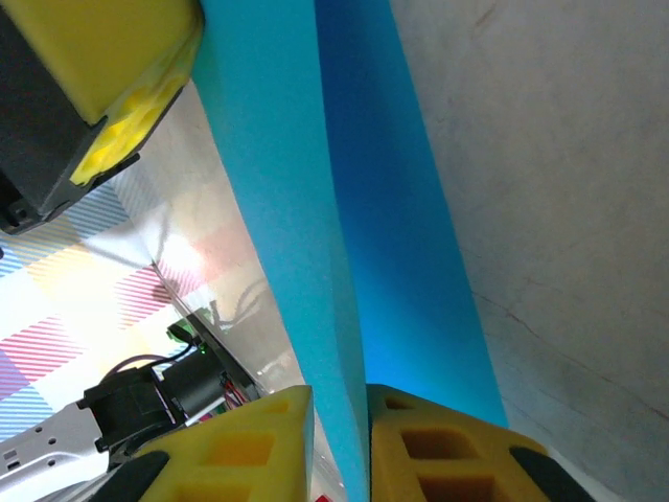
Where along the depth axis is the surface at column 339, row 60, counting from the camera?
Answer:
7.2cm
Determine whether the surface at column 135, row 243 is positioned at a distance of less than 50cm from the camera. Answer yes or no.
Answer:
no
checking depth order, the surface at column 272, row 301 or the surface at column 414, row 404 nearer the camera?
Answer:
the surface at column 414, row 404
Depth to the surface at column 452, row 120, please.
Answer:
6.1cm
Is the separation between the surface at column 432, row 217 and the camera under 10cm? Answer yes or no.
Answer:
yes
